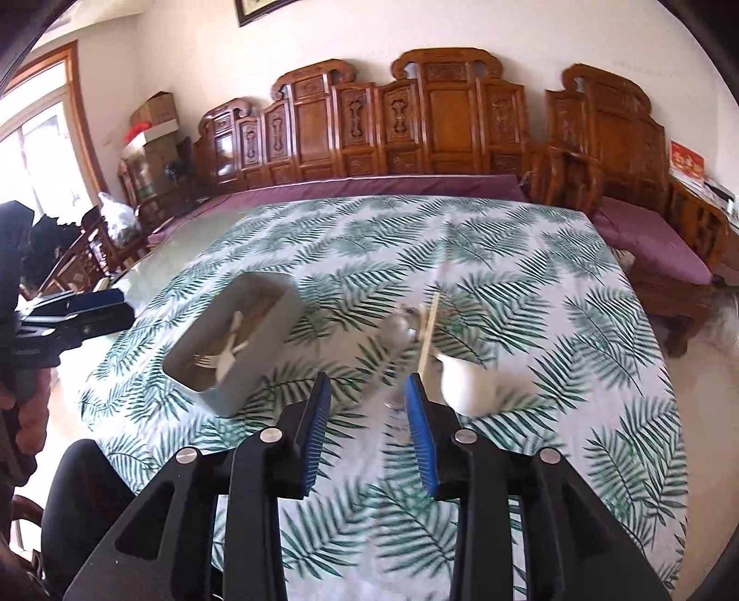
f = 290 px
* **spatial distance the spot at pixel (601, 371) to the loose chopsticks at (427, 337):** 224 mm
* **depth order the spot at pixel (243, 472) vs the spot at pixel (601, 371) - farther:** the spot at pixel (601, 371)
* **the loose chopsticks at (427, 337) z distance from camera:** 319 mm
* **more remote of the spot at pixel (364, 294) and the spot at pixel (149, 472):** the spot at pixel (364, 294)
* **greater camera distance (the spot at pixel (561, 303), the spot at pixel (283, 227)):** the spot at pixel (283, 227)
